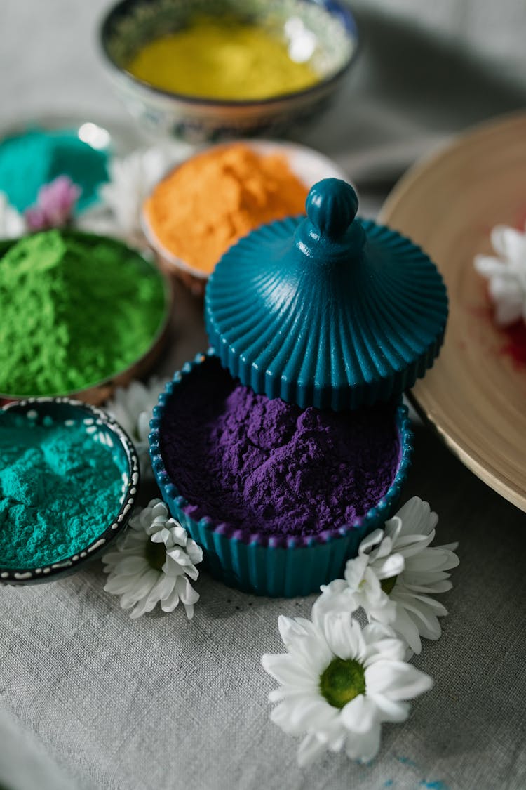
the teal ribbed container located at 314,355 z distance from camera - 41.9 cm
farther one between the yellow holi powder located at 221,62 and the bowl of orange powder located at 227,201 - the yellow holi powder
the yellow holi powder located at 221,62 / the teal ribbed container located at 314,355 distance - 27.5 cm
